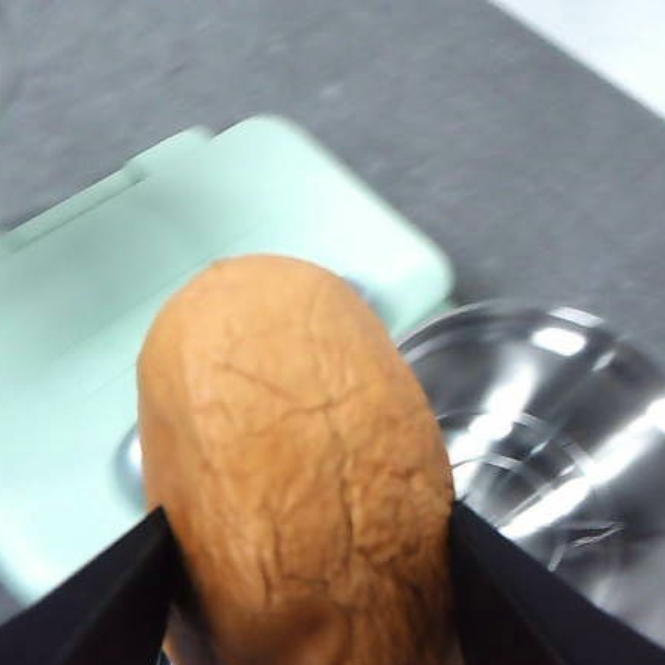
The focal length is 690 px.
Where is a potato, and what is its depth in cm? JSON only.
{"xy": [296, 490], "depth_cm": 10.1}
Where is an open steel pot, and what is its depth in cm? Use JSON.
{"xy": [584, 450], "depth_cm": 30.4}
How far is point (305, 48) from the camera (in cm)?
57.8
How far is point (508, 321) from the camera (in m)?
0.291
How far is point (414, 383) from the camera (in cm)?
11.9
